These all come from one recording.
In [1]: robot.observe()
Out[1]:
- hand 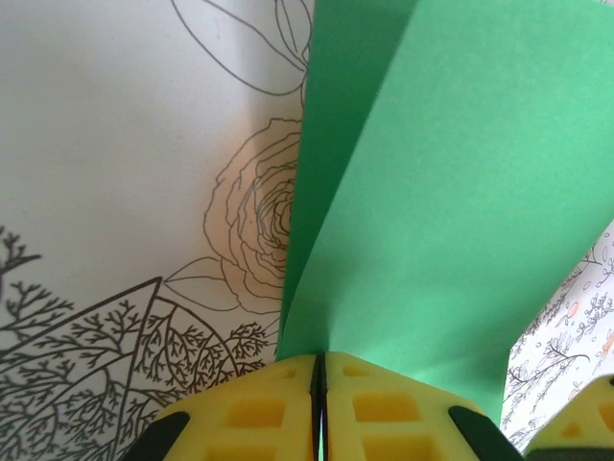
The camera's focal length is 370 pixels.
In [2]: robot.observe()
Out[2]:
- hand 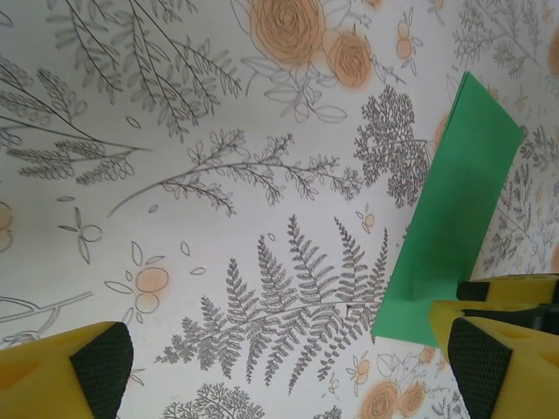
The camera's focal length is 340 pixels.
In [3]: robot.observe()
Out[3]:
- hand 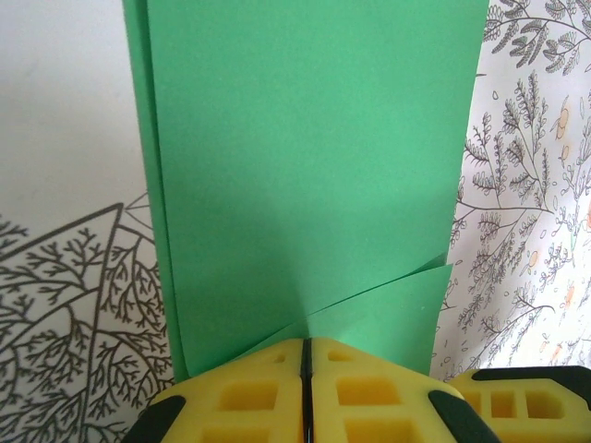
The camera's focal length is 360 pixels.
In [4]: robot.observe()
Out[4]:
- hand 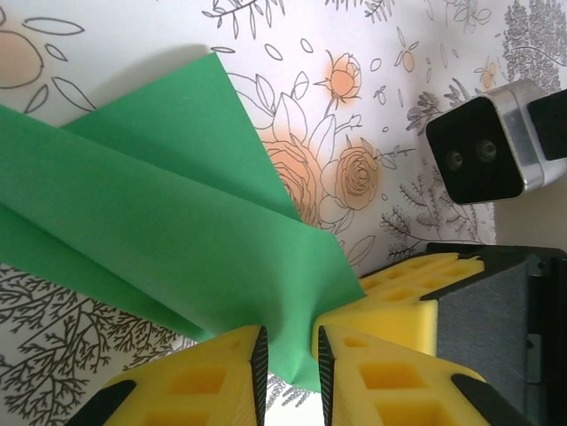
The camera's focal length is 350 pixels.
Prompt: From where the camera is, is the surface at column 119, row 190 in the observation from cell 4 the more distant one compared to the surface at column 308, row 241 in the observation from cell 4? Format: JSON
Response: {"answer": false}

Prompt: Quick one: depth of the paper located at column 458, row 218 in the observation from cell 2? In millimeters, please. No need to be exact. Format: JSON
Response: {"answer_mm": 257}

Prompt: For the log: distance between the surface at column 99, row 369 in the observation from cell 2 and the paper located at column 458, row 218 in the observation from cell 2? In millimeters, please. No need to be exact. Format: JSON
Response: {"answer_mm": 252}

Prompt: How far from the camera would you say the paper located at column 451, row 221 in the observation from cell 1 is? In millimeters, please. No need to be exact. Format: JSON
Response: {"answer_mm": 99}

